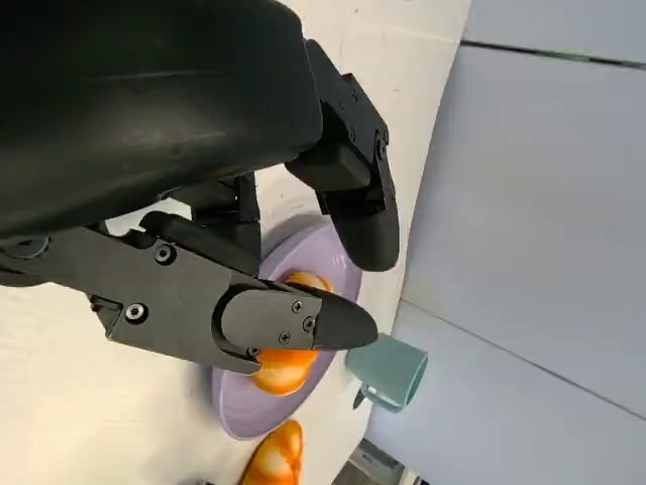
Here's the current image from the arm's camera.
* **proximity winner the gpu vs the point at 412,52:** gpu not found
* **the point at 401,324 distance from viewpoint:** 0.731 meters
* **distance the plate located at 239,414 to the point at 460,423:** 0.524 meters
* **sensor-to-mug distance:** 0.539 meters
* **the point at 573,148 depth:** 0.464 meters
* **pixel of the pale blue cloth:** not in frame
